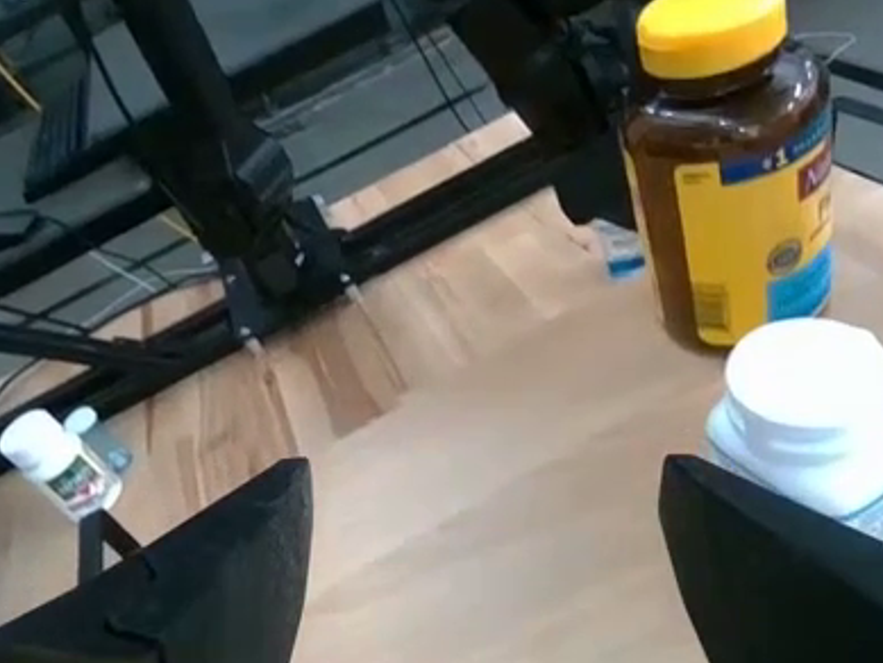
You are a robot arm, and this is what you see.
Does the smaller white-capped bottle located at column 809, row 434 sit left of your fingertips? (yes/no)
=> No
In this gripper-camera shot, is the yellow cap located at column 713, row 26 positioned within 400 millimetres of the fingertips, measured point to point? (yes/no)
=> Yes
With respect to the picture, does the yellow cap located at column 713, row 26 head down or up to reach the smaller white-capped bottle?
=> Down
